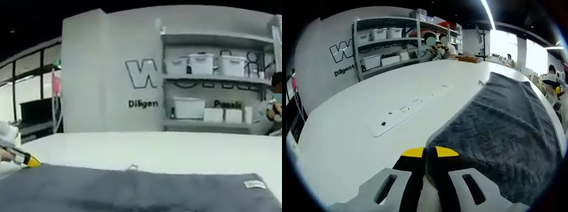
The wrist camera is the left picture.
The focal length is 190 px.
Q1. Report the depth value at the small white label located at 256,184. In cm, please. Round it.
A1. 35 cm

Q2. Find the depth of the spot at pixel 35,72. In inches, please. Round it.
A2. 153 in

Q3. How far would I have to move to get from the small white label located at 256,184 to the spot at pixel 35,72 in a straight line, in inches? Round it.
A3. 180 in

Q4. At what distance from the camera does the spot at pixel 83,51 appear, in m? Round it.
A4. 2.96 m

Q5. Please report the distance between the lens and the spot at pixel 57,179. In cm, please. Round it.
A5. 45 cm

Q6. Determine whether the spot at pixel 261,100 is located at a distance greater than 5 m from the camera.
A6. No

